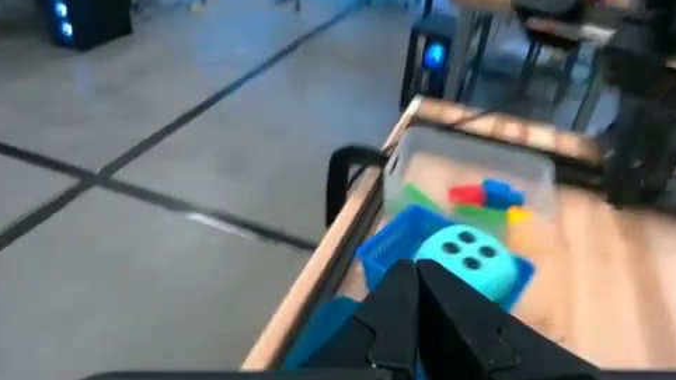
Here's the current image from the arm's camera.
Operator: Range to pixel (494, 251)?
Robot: 0.42 m
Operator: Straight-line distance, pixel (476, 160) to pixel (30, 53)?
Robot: 3.25 m
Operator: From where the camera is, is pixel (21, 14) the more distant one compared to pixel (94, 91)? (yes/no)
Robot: yes
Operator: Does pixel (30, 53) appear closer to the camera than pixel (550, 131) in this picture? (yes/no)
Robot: no
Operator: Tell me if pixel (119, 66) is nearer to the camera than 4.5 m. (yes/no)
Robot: yes
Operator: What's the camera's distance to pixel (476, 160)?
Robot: 0.67 m
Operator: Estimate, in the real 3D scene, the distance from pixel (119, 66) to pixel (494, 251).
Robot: 3.03 m
